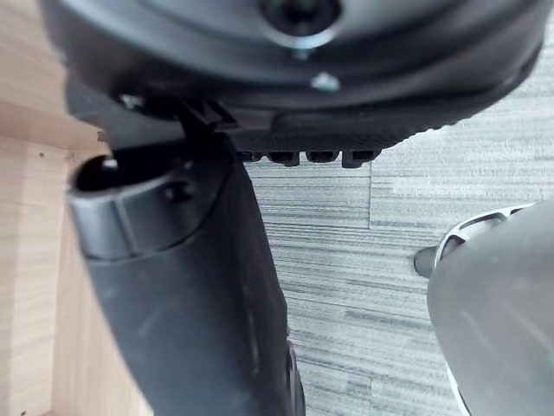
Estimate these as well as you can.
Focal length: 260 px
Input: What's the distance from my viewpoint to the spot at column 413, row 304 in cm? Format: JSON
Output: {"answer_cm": 58.0}
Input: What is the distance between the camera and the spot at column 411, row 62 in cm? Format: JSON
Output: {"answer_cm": 4.8}
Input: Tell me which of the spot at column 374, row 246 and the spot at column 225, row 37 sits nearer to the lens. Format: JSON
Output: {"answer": "spot at column 225, row 37"}
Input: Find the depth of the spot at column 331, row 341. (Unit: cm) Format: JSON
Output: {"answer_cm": 64.7}
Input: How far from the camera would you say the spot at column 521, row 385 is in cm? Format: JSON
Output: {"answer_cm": 8.2}
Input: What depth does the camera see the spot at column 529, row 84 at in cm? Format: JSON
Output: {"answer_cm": 51.6}
